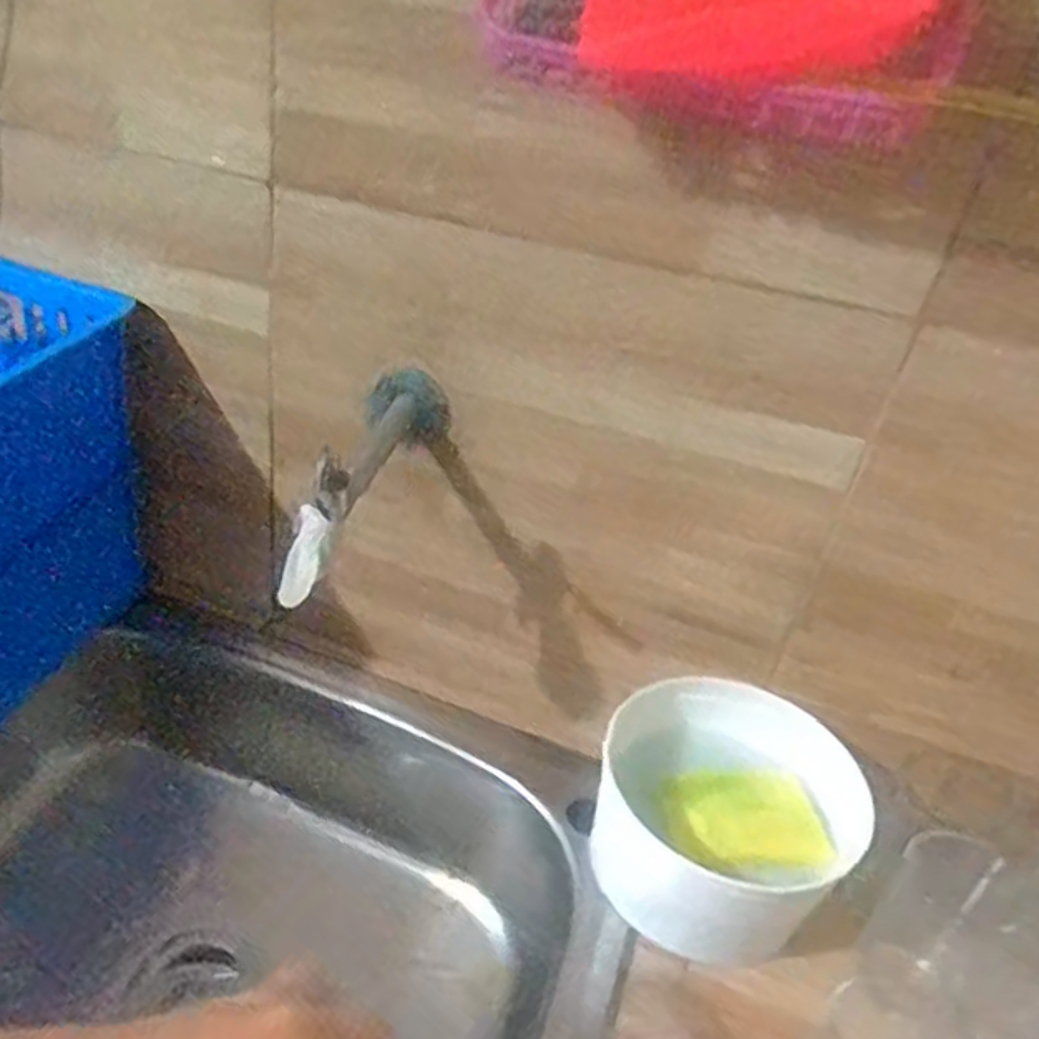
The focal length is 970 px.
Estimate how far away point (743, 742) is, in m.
0.615
